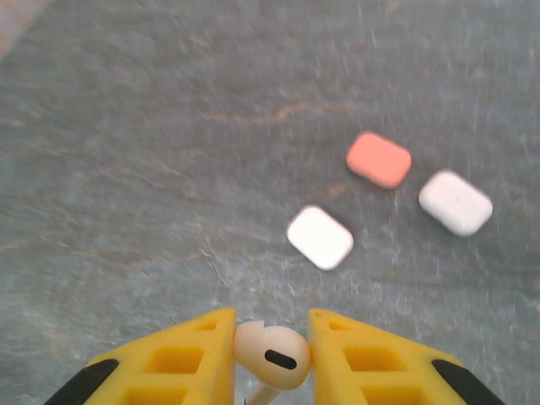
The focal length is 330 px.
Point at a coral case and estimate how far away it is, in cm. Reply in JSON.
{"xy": [379, 159], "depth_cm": 32.5}
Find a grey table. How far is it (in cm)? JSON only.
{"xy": [127, 169], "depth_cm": 39.1}
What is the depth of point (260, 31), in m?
0.431
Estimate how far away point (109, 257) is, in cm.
35.6
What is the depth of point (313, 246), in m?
0.308
